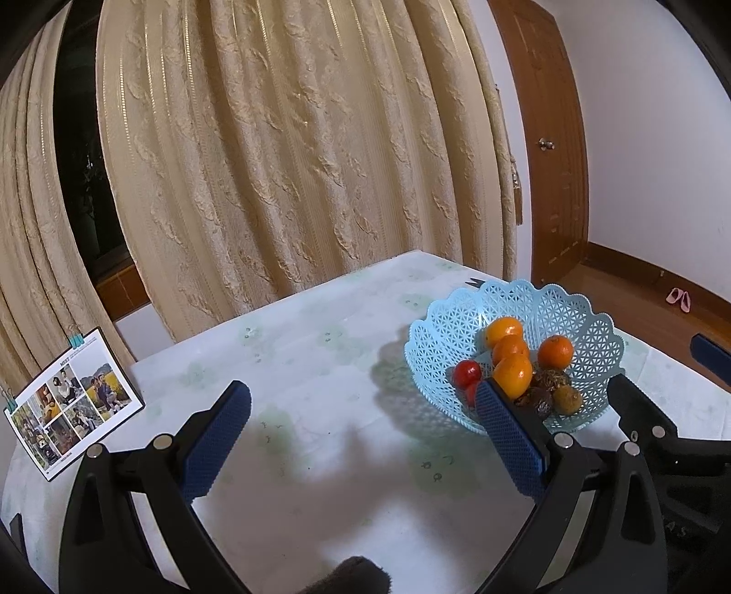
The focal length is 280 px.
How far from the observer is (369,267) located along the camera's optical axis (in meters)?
0.553

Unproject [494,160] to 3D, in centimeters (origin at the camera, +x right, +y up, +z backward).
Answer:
(44.5, 47.7, -78.9)

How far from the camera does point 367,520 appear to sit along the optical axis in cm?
16.2

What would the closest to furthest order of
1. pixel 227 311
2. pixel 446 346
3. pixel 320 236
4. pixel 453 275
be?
pixel 446 346
pixel 453 275
pixel 227 311
pixel 320 236

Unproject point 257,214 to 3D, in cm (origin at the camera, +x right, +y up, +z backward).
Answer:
(-25.9, 21.2, -63.4)

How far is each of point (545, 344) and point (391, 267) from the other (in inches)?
13.79

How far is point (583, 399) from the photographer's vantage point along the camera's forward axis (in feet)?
0.580

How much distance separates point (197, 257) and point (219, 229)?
114 millimetres

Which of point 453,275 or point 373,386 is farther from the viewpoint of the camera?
point 453,275

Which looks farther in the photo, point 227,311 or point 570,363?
point 227,311

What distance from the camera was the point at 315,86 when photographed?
0.490 m

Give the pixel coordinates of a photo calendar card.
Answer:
[68,397]

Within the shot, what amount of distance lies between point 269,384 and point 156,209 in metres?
0.522

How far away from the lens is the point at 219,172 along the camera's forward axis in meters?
0.569

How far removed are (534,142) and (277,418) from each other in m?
1.607

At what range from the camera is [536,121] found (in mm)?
1060

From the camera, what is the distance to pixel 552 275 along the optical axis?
1.565 metres

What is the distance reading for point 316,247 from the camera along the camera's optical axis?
0.745 metres
